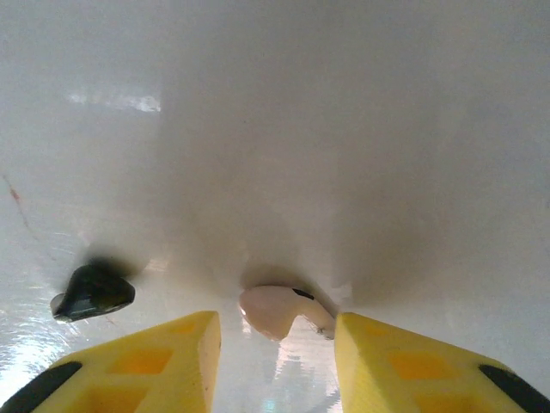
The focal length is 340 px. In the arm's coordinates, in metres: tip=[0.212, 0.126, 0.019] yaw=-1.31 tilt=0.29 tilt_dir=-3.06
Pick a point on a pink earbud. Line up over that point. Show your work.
Pink earbud: pixel (275, 311)
Where the gripper would land: (278, 327)
Error right in the picture ≈ -0.001 m
Error up in the picture ≈ 0.009 m
Picture right, in the arm's axes = (cos(yaw), sin(yaw)) = (cos(-1.31), sin(-1.31)) = (0.258, -0.966)
Picture up, in the arm's axes = (-sin(yaw), cos(yaw)) = (0.966, 0.258)
Move = error right × picture right + error up × picture up = -0.001 × (0.258, -0.966) + 0.009 × (0.966, 0.258) = (0.008, 0.003) m
Target = tip + move = (0.212, 0.126) + (0.008, 0.003) = (0.220, 0.129) m
Length of the move = √(0.008² + 0.003²) = 0.009 m
Lined up before the move (within 0.02 m)? 0.009 < 0.02, so yes
